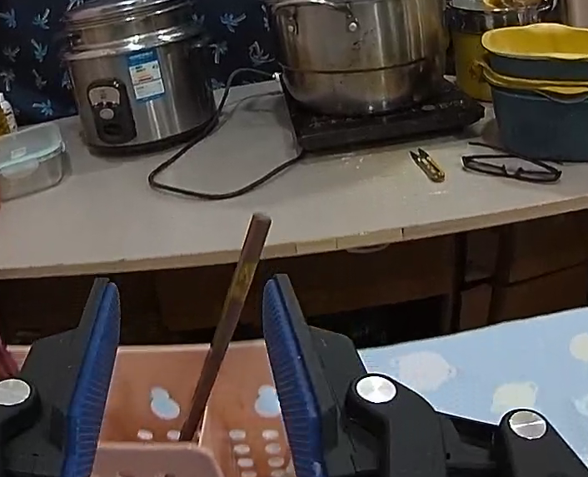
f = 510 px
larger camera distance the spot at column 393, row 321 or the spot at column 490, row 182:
spot at column 393, row 321
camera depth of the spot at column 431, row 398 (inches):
15
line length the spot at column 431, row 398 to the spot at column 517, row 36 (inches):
22
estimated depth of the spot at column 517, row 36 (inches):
27
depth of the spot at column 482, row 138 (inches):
28
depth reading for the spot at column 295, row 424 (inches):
3
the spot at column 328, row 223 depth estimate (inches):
22
